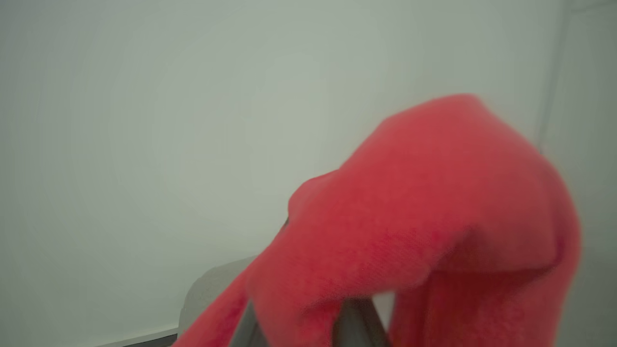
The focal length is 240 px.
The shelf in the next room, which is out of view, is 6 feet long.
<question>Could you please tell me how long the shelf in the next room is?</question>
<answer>6 feet</answer>
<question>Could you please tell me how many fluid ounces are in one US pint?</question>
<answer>There are 16 US fluid ounces in one US pint.</answer>
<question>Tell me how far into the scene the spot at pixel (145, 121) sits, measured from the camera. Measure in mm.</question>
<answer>Close to 550mm.</answer>
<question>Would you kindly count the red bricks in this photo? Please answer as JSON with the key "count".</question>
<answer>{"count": 0}</answer>
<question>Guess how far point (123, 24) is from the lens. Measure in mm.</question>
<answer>It's 478mm away.</answer>
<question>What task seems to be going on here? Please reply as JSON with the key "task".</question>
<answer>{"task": "handling a red cloth"}</answer>
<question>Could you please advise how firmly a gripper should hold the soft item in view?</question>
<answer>Gently but securely</answer>
